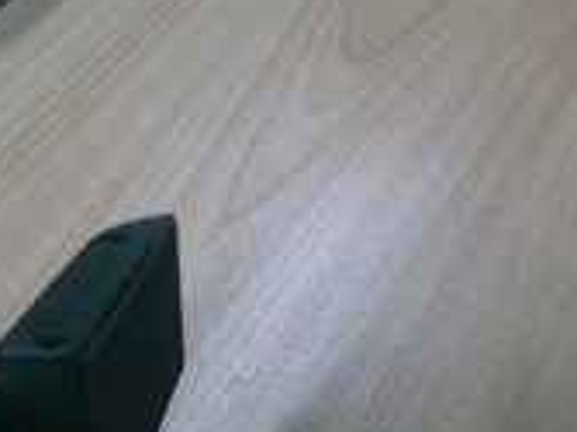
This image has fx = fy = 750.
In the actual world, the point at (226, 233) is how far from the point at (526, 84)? A straight line from the point at (226, 233) to the point at (526, 84) would be 0.069m long.
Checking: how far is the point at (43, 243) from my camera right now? From the lens, the point at (43, 243) is about 0.152m away.
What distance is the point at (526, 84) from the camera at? The point at (526, 84) sits 0.153m from the camera.
